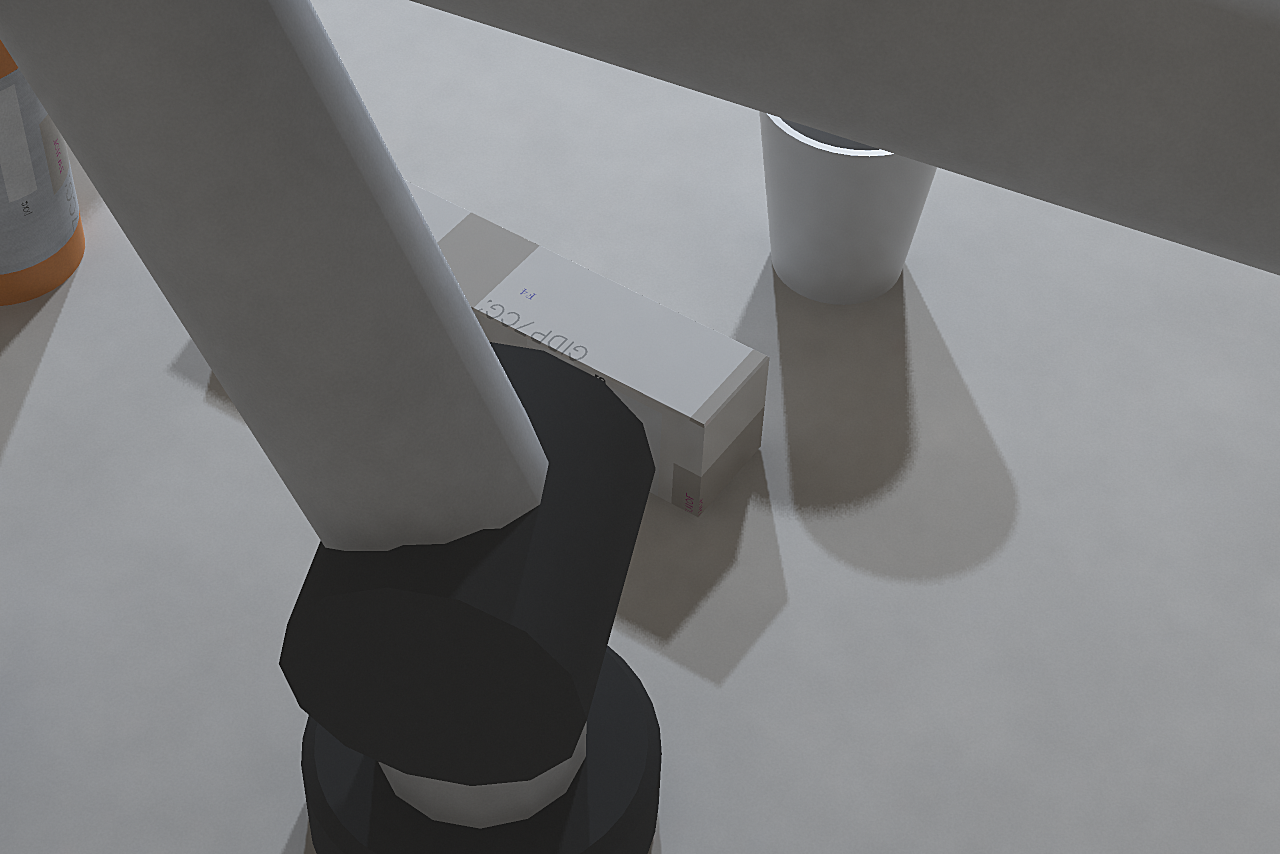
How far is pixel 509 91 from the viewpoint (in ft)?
2.942

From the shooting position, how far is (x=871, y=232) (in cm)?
78.7

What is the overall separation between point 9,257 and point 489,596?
333mm

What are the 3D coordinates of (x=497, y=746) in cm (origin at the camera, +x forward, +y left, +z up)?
(56.9, 3.6, -8.0)

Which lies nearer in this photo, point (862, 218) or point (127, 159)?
point (127, 159)

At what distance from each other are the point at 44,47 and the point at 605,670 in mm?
279

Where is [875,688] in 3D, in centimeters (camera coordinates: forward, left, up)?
(70.2, -7.3, -8.1)

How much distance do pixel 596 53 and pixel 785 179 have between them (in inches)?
13.87

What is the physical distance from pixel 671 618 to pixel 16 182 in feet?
0.887

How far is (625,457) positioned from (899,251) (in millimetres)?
251

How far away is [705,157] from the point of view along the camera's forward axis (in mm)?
873

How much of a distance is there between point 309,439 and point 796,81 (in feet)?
0.516

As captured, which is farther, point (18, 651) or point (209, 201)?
point (18, 651)

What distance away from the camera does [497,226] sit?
30.54 inches

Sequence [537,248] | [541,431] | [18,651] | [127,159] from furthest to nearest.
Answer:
[537,248] > [18,651] > [541,431] > [127,159]

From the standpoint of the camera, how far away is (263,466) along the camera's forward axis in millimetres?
758

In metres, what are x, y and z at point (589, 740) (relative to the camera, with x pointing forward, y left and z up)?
(0.643, 0.014, -0.089)

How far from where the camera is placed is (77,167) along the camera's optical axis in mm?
858

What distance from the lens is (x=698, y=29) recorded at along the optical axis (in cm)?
41.5

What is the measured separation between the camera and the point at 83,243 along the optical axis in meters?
0.825

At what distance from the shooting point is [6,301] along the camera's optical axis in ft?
2.642

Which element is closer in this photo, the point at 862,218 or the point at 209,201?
the point at 209,201

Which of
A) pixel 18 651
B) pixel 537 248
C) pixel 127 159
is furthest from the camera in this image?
pixel 537 248
